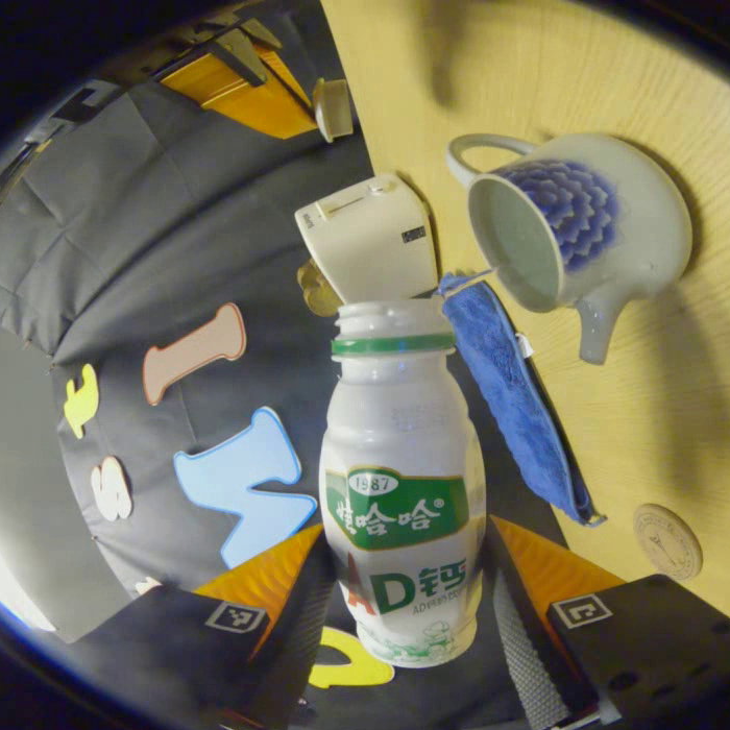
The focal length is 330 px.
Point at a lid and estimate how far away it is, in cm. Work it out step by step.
Position in the image: (392, 326)
Endpoints: (340, 330), (449, 323)
Size in pixels = sqrt((449 - 340)**2 + (330 - 323)**2) = 109 px
Physical size ~ 3.4 cm
Depth = focal length * physical size / size in pixels = 330 * 3.4 / 109 = 10.3 cm
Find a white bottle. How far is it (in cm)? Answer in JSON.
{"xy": [402, 455], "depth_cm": 9.4}
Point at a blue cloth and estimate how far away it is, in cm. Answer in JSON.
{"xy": [485, 335], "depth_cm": 38.1}
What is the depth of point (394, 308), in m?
0.099
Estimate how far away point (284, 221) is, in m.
0.611
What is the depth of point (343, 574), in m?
0.104
